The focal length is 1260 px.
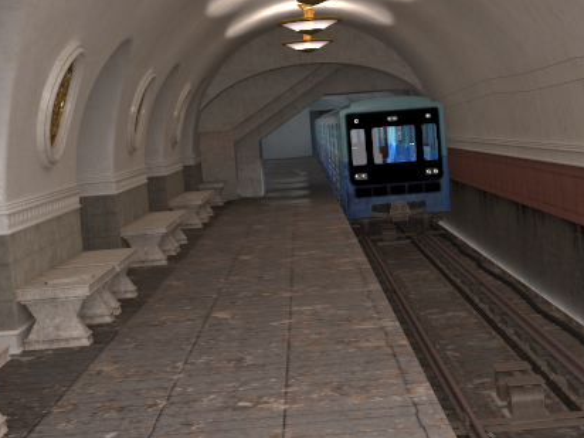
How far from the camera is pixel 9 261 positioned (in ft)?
34.2

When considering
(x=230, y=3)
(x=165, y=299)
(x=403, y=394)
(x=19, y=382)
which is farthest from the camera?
(x=230, y=3)

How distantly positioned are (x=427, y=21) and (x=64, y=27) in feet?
34.9

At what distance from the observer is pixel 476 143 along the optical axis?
22264 millimetres

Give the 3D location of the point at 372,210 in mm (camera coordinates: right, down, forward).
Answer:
(1771, -193, 27755)

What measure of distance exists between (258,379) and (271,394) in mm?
531

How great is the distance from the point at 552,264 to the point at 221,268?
455 centimetres

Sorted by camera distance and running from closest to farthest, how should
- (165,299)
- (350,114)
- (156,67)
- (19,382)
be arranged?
(19,382) → (165,299) → (156,67) → (350,114)

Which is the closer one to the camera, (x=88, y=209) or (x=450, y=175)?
(x=88, y=209)

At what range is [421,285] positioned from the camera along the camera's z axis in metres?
21.1

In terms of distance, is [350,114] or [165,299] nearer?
[165,299]

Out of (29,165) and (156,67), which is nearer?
(29,165)

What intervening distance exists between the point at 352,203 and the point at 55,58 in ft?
48.0

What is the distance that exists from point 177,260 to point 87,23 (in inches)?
222

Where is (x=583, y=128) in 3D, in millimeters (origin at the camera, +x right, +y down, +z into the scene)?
(3217, -998, 13726)

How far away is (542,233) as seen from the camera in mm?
17389

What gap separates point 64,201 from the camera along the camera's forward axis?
1288 centimetres

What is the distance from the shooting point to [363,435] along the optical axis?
6822 millimetres

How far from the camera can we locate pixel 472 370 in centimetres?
1386

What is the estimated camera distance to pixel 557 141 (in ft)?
50.0

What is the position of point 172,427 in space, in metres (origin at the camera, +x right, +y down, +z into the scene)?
(-0.69, 1.20, 7.40)

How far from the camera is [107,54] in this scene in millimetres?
13882

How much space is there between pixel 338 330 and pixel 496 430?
155cm
